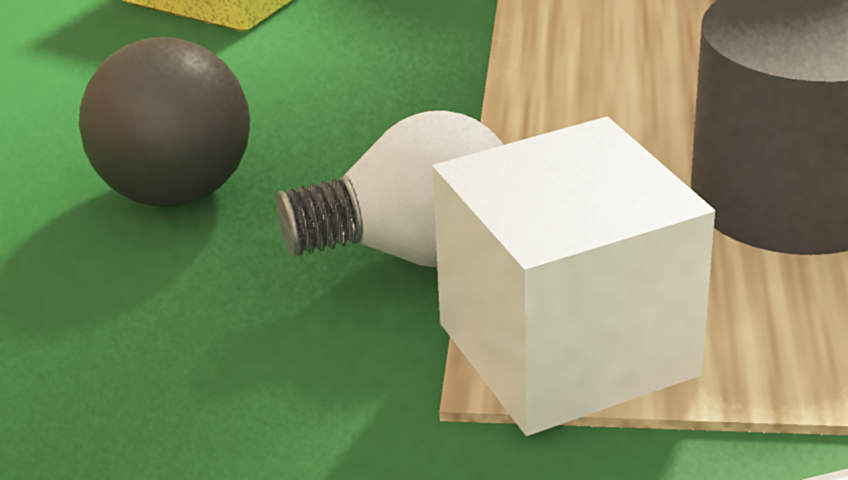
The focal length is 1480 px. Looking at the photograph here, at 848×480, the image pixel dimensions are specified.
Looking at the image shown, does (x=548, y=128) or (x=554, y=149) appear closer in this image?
(x=554, y=149)

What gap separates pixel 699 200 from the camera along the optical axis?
1.018 feet

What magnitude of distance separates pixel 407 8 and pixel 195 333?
180 millimetres

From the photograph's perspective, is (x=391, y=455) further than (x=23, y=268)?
No

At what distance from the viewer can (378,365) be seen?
1.129 feet

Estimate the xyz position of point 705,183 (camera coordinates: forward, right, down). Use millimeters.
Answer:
(377, 71, -14)

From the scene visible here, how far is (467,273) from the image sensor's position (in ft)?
1.065

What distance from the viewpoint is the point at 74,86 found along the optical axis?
46.3 cm

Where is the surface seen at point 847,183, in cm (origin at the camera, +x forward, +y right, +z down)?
(35.6, 10.2, -1.4)

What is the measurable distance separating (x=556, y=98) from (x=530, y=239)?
14.4cm

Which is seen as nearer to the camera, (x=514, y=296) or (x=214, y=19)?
(x=514, y=296)

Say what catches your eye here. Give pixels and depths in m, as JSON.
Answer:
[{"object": "bulb", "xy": [384, 191], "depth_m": 0.349}]

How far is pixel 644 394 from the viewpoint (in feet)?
1.073

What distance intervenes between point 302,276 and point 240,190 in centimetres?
4.6

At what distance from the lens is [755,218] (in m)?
0.367

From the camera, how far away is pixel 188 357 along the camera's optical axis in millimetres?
350

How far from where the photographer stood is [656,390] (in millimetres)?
328
